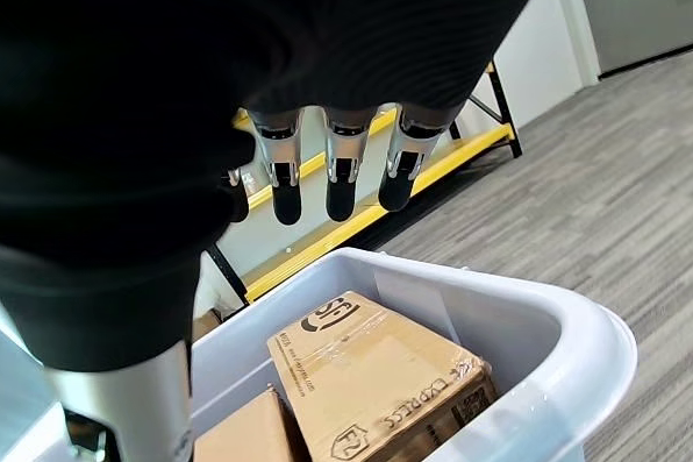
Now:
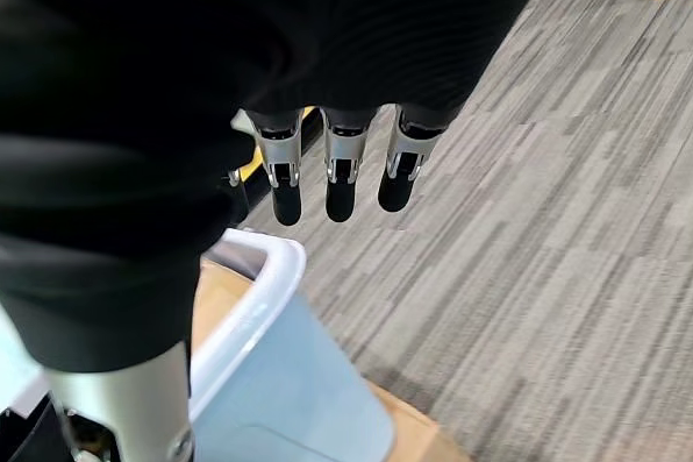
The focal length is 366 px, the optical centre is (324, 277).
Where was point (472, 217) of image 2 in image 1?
[670, 317]
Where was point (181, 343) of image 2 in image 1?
on the gripper
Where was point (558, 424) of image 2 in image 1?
out of view
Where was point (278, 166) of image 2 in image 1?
on the gripper
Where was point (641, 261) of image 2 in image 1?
out of view
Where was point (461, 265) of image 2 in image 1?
[652, 378]
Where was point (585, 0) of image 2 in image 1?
out of view
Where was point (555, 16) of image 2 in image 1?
out of view
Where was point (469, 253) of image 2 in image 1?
[665, 364]
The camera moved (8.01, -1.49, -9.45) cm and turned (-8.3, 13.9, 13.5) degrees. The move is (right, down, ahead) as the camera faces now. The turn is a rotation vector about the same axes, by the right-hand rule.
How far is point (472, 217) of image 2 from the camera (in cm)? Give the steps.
Match in image 1: (670, 317)
Lens distortion: small
With the camera's turn undone = (670, 317) rotated by (8.3, -13.9, -13.5) degrees = (528, 202)
Shift in x = 528 - 472 = 56 px
Pixels from centre = 528 - 324 = 204 px
Depth = (focal length * move right - pixels from centre * move ahead) / shift = (366 * 8.01 - 204 * (-9.45)) / 56 = (2931.66 - (-1927.8)) / 56 = 4859.46 / 56 = 86.8 cm
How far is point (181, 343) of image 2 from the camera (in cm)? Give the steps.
Match in image 1: it moves with the camera, so can't triangulate
Depth: about 7.0 cm
